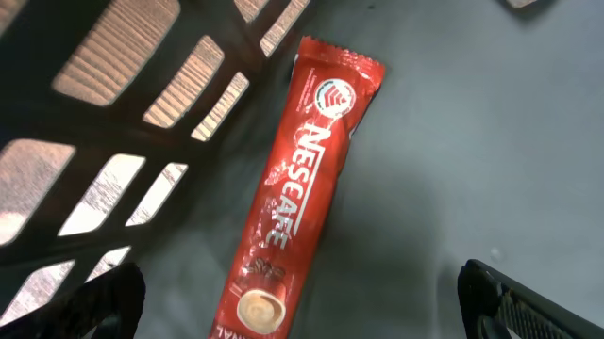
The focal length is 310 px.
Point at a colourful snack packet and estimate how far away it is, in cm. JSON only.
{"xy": [336, 80], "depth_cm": 10.9}
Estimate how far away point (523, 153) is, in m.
0.118
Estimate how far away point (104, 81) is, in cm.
6.0
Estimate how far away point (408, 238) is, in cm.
12.1
